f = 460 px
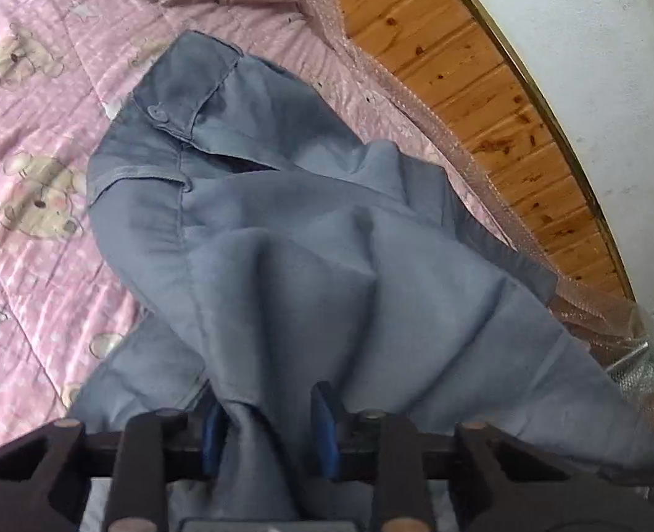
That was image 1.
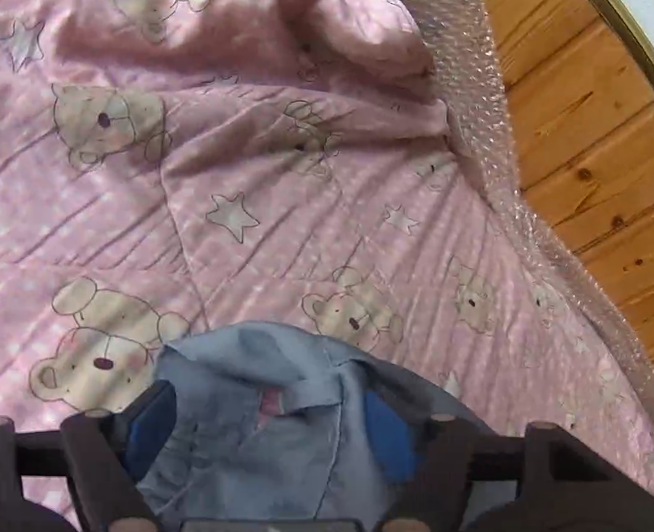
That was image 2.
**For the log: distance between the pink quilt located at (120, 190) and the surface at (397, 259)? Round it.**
7 inches

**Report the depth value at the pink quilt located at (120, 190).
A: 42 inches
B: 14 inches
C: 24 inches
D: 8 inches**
D

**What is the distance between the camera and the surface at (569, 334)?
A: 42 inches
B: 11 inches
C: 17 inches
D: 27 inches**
C

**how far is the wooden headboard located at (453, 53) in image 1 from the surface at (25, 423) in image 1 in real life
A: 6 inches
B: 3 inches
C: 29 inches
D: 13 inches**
C

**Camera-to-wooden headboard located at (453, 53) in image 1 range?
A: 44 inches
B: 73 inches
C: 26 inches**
C

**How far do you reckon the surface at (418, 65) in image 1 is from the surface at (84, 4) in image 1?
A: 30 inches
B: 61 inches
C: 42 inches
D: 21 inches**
D

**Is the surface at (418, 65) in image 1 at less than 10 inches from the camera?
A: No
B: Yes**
A

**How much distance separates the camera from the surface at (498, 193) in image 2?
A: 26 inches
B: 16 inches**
B

